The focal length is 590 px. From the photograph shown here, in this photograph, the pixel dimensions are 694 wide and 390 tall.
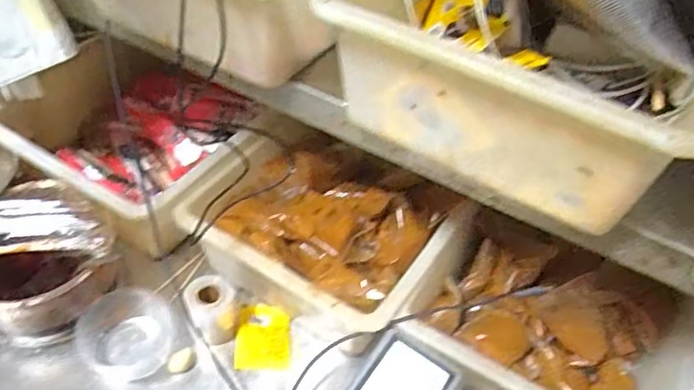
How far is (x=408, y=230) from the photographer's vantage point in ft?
2.226

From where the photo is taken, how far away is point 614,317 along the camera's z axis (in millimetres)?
660

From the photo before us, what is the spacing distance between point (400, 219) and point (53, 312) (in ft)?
1.257

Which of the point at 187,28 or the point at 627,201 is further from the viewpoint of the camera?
the point at 187,28

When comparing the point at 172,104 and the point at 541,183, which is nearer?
the point at 541,183

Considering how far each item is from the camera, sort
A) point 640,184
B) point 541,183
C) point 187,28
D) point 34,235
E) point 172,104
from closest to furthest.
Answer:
point 640,184
point 541,183
point 187,28
point 34,235
point 172,104

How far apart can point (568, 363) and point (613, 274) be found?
0.354 feet

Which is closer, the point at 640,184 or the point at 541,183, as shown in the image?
the point at 640,184

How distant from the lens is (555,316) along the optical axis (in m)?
0.648

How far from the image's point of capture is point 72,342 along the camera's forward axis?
65.0 cm

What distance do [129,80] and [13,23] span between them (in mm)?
279

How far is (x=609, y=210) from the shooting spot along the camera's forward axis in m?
0.400

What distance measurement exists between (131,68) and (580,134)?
72.3cm

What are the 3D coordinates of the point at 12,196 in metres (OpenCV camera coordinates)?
(-0.390, 0.001, 0.674)

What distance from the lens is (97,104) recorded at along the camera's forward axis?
2.951 ft

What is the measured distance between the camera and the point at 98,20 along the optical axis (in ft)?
2.023

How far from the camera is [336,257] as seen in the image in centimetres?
63.2

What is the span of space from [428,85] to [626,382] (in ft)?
1.369

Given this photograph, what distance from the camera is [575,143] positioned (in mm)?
370

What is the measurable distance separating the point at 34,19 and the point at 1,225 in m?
0.227

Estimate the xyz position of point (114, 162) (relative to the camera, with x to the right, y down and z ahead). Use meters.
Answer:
(-0.337, -0.047, 0.841)

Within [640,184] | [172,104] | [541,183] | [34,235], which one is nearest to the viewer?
[640,184]

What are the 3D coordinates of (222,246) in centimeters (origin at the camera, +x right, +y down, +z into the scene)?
(-13.6, 5.7, 63.9)
